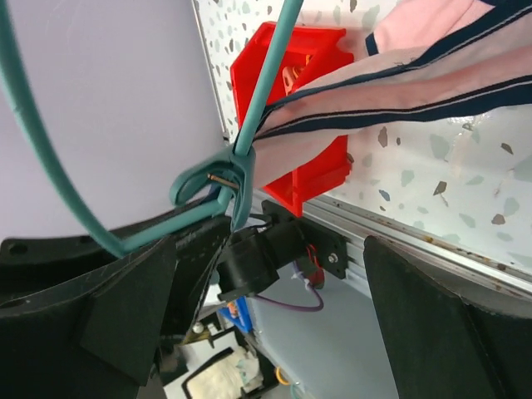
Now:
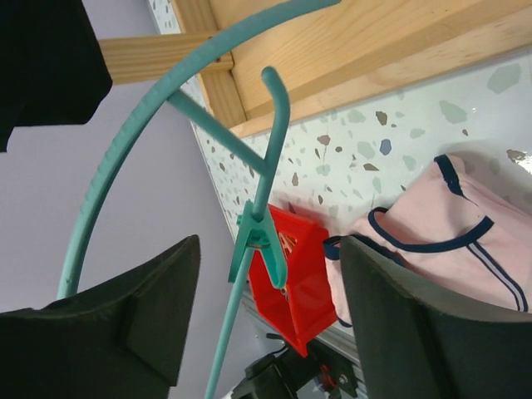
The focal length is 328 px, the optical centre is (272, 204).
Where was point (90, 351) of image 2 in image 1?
on the gripper
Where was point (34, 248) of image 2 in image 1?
out of view
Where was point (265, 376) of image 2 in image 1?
[245, 244]
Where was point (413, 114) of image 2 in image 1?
out of view
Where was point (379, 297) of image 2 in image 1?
on the gripper
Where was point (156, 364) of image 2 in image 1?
on the gripper
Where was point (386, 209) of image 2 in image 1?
out of view
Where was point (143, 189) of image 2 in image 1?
[111, 24]
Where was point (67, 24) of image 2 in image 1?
out of view
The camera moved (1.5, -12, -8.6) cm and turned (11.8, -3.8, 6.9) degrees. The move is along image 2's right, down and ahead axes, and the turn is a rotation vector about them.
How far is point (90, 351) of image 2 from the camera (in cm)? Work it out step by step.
Match in image 1: it moves with the camera, so can't triangulate
Depth ≈ 6.0 cm
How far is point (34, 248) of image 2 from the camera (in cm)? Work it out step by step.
Match in image 1: out of view, so can't triangulate
Depth ≈ 60.4 cm
